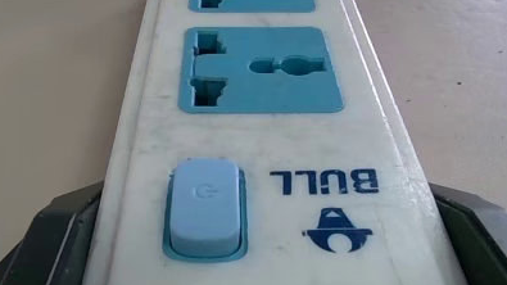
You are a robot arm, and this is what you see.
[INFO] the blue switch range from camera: 7.8 cm
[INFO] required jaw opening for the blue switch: 1.2 cm
